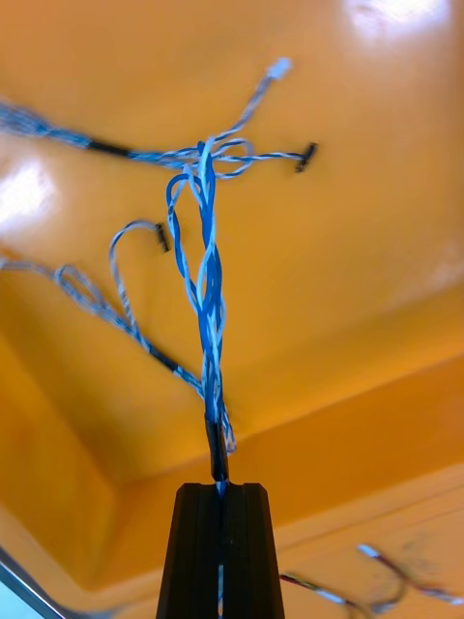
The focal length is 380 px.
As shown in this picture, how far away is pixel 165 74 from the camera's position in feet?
0.554

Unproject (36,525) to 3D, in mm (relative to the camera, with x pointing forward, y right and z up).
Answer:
(185, -92, -106)

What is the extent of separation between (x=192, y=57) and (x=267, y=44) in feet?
0.109

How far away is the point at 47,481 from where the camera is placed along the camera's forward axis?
20.4cm

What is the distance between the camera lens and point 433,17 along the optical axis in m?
0.167

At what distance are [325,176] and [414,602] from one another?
1.161 feet

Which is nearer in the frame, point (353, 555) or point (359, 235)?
point (359, 235)

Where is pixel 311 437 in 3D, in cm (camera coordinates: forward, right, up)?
(22.9, 5.3, -7.7)

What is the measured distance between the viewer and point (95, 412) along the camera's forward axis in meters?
0.234

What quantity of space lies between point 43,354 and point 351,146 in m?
0.198

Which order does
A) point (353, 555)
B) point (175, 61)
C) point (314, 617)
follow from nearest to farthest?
point (175, 61) < point (353, 555) < point (314, 617)

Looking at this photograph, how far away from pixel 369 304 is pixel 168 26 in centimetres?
16.9

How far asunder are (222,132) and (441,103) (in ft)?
0.346

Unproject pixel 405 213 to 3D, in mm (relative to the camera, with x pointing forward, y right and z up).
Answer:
(198, 95, 50)

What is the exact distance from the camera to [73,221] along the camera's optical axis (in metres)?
0.190

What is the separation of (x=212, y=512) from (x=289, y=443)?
148mm

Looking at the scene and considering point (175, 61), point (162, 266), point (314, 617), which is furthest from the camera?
point (314, 617)

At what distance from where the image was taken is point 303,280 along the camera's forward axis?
20.9cm

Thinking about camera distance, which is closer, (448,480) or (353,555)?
(448,480)

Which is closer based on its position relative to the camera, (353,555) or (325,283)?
(325,283)

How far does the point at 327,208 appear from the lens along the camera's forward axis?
0.639ft

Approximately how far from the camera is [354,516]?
0.188m

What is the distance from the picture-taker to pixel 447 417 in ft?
0.666
